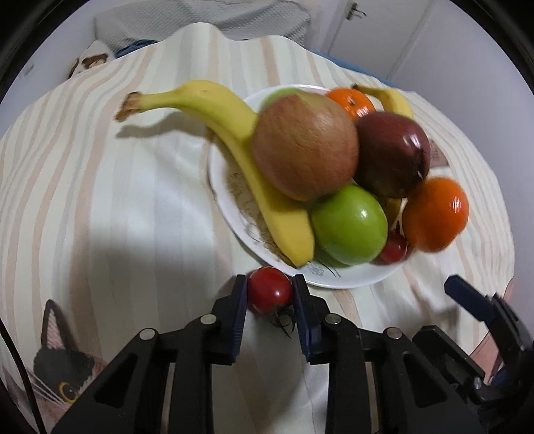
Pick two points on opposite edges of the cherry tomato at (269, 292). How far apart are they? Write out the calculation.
Real size ≈ 2.3 cm
Edge pixels: (256, 270), (278, 307)
Size in pixels = sqrt((278 - 256)^2 + (307 - 270)^2) = 43 px
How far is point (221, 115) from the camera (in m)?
0.119
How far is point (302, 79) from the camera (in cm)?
20.7
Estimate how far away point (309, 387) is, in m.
0.097
